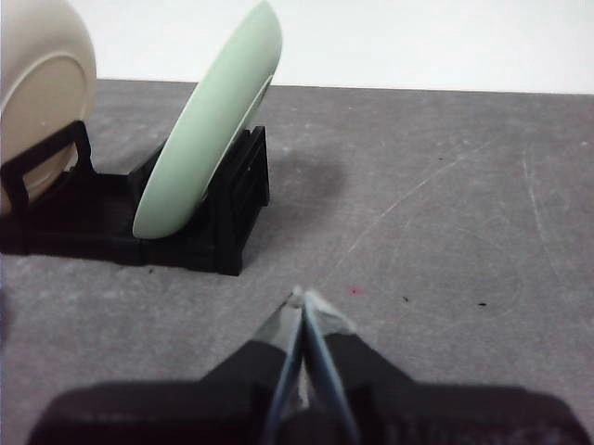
<question>Check whether the point at <356, 191> lies at a greater depth than the point at <113, 298>.</question>
<answer>Yes</answer>
<question>What is the distance between the camera and the point at <445, 59>? In cm, please. Digits only.</question>
<answer>69.2</answer>
<question>what is distance between the point at <181, 221> and the point at <474, 399>
In cm, please. Digits only.</question>
<answer>25.5</answer>
<question>Is the point at <181, 221> nearer to the point the photo was taken from than the point at <474, 399>?</question>
<answer>No</answer>
<question>The point at <171, 330> vs the point at <361, 186>: is the first one nearer the camera?</question>
<answer>Yes</answer>
